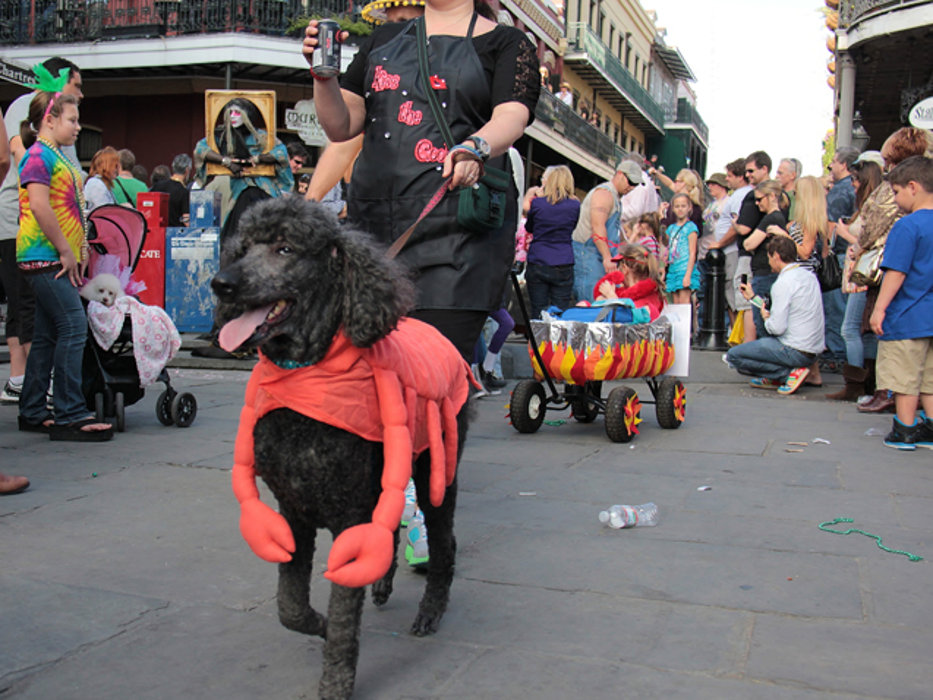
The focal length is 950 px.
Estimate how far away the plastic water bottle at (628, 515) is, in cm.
412.9
